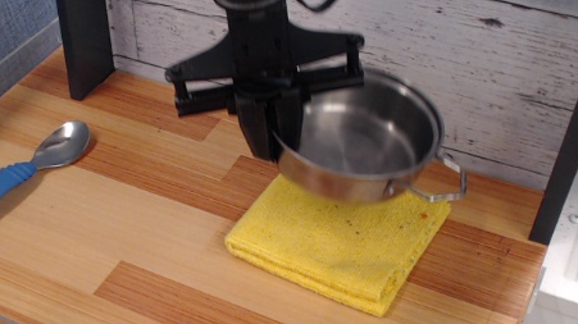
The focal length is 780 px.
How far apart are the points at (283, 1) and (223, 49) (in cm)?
5.4
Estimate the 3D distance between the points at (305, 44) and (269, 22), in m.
0.035
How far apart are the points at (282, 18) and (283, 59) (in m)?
0.024
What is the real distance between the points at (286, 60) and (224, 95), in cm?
4.1
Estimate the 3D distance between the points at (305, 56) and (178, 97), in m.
0.072
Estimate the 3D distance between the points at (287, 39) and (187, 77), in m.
0.056
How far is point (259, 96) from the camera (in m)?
0.418
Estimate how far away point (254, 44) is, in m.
0.385
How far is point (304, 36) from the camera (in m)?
0.408
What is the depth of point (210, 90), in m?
0.421
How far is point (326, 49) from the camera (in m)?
0.398
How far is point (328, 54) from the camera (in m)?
0.396
